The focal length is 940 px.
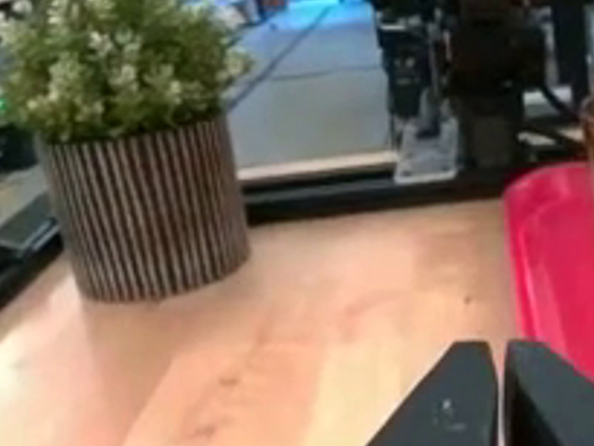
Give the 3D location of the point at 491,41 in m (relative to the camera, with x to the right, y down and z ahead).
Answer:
(0.149, -0.138, 0.704)

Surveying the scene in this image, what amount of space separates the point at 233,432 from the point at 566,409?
404 millimetres

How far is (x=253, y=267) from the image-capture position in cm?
68.5

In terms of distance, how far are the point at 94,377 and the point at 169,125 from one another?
6.63 inches

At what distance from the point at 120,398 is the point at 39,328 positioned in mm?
137

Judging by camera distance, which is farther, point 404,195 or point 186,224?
point 404,195

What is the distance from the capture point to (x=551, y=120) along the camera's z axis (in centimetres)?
77.2

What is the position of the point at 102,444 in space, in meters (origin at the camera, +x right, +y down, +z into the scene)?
(-0.096, 0.112, 0.487)

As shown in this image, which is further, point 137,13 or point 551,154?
point 551,154

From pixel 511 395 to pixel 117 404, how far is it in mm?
453

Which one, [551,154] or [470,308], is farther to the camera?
[551,154]

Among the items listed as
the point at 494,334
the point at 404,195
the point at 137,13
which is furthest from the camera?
the point at 404,195

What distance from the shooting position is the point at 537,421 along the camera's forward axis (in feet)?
0.282

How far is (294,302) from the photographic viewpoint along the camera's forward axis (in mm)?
608

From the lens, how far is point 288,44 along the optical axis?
5193 mm

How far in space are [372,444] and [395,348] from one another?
45.3cm

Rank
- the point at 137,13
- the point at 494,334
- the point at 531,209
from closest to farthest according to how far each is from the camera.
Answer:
the point at 494,334 → the point at 137,13 → the point at 531,209

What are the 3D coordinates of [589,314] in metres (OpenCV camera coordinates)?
(0.165, 0.051, 0.511)

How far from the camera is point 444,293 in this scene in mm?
579

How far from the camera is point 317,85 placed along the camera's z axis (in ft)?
15.341

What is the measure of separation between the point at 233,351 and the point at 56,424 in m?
0.105

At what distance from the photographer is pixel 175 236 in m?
0.648

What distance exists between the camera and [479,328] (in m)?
0.526
